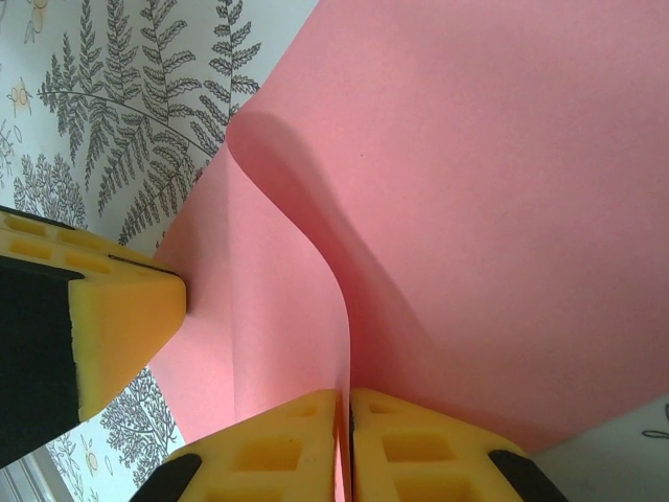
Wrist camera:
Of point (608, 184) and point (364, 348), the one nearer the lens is point (608, 184).
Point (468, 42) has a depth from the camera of 7.2 cm.
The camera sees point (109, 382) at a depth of 9.6 cm.
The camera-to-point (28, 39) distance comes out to 16.6 cm.
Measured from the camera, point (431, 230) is 7.9 cm away.
